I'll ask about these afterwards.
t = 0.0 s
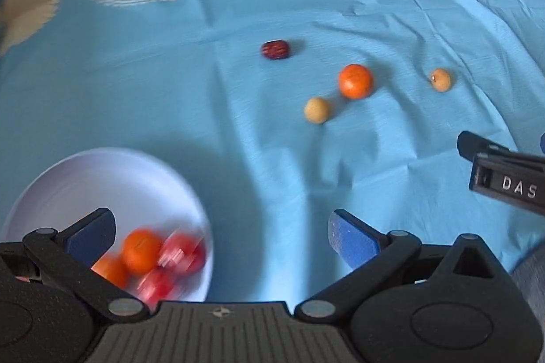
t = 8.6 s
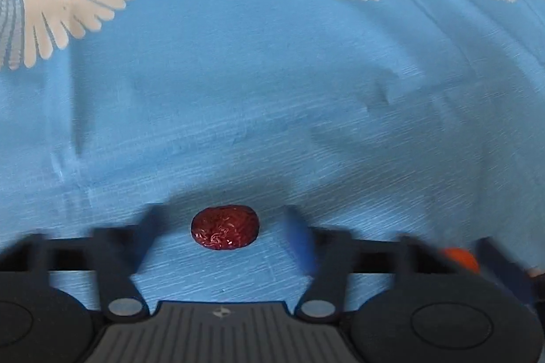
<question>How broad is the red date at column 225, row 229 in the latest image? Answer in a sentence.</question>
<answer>Edge to edge, the red date at column 225, row 229 in the latest image spans 0.8 in.</answer>
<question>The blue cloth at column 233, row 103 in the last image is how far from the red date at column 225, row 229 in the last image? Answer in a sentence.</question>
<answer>The actual distance between the red date at column 225, row 229 in the last image and the blue cloth at column 233, row 103 in the last image is close to 3.1 in.</answer>
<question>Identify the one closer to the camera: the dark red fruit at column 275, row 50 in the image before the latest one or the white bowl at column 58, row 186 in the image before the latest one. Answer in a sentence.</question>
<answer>The nearer to the camera, of the dark red fruit at column 275, row 50 in the image before the latest one and the white bowl at column 58, row 186 in the image before the latest one, is the white bowl.</answer>
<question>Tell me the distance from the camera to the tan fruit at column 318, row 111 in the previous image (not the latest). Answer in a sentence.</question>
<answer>The camera is separated from the tan fruit at column 318, row 111 in the previous image (not the latest) by 11.9 in.</answer>
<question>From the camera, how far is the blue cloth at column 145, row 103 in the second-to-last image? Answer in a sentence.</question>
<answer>Seen from the camera, the blue cloth at column 145, row 103 in the second-to-last image lies at a depth of 13.6 in.</answer>
